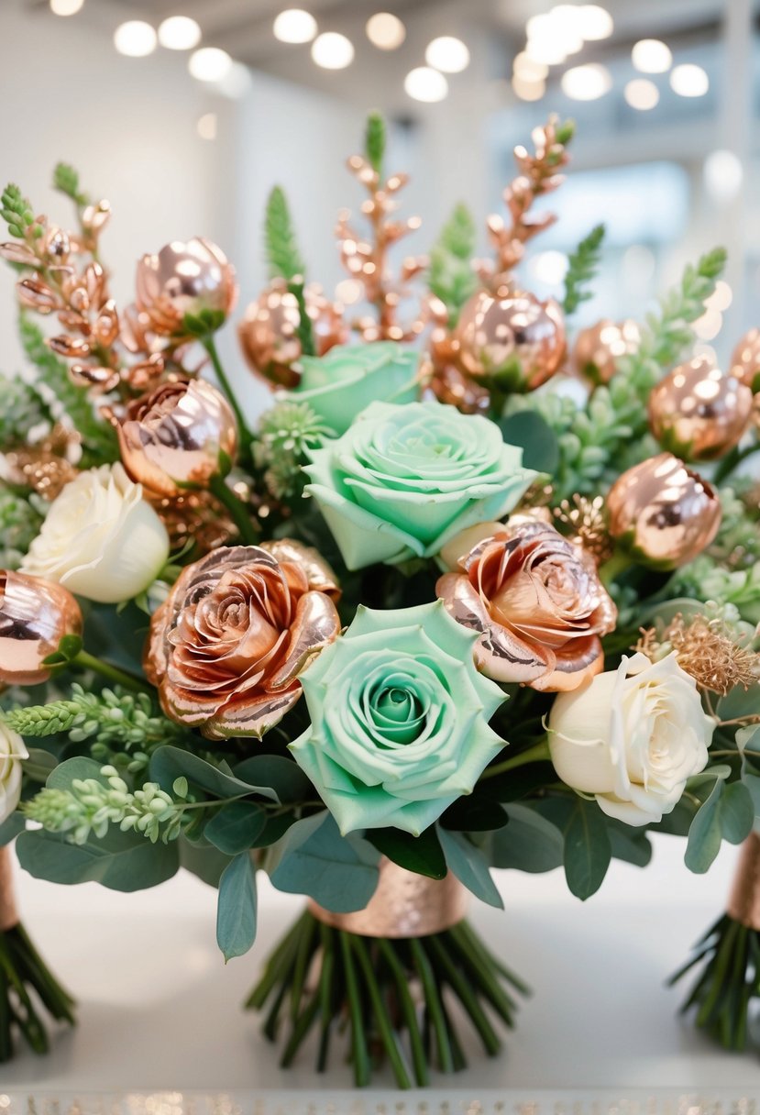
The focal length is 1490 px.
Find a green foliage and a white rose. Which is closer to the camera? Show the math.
Green foliage: at (454, 262), depth ≈ 67.0 cm
White rose: at (631, 737), depth ≈ 46.4 cm
Compare the depths: 46.4 < 67.0
Closer: white rose
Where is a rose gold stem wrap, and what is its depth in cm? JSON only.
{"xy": [403, 906], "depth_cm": 56.1}
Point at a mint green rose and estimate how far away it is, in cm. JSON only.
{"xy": [413, 480], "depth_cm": 48.9}
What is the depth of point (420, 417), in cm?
52.1
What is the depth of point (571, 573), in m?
0.487
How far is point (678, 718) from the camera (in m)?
0.474
